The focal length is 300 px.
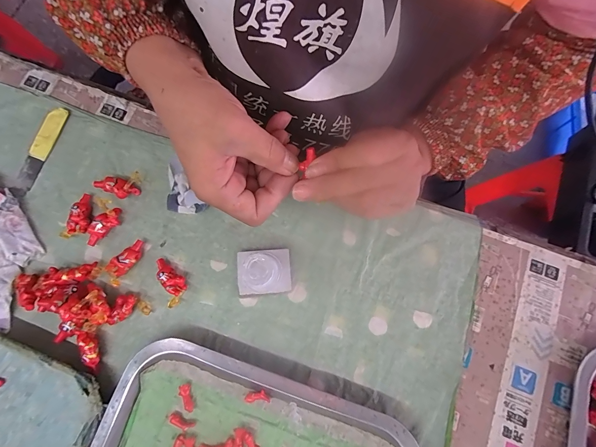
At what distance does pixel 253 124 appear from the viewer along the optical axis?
211 millimetres

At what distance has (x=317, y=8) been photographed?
0.692ft

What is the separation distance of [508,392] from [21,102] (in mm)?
574

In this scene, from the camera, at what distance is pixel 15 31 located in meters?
1.034

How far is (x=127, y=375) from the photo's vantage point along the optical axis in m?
0.256

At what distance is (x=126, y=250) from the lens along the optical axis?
28.9 cm

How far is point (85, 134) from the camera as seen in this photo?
32.6 cm

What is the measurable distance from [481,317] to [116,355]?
34.4 centimetres

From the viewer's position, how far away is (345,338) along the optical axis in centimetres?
28.2

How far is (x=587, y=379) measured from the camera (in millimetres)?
248

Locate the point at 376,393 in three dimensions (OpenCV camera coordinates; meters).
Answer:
(0.071, 0.153, 0.271)

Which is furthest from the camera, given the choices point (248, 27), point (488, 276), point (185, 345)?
point (488, 276)

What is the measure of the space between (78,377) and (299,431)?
0.194m

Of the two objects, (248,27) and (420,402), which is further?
(420,402)

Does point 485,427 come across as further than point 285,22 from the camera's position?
Yes

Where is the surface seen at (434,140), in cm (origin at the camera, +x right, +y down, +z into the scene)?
(13.8, -8.4, 30.3)

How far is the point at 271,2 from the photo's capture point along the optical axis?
0.656ft

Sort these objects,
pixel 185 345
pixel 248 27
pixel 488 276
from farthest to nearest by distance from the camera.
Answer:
1. pixel 488 276
2. pixel 185 345
3. pixel 248 27

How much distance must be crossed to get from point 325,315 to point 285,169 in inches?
5.66

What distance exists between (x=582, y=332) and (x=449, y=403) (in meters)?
0.146

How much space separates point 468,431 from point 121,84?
138.9 cm

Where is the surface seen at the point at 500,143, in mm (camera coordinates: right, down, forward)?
(210, -83, 312)

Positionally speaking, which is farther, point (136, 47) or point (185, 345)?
point (185, 345)
